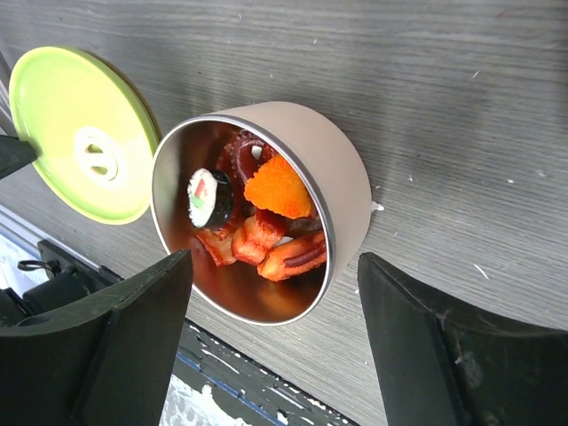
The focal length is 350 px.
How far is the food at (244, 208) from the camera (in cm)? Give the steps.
Real span ≈ 7.8 cm
Endpoints: (209, 171), (305, 272)
Span in the image = √((305 - 209)² + (272 - 171)²) = 139 px
Depth = focal length × real span / span in the image = 350 × 7.8 / 139 = 19.6 cm
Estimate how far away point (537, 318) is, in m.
0.177
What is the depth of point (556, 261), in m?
0.162
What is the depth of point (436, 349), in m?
0.074
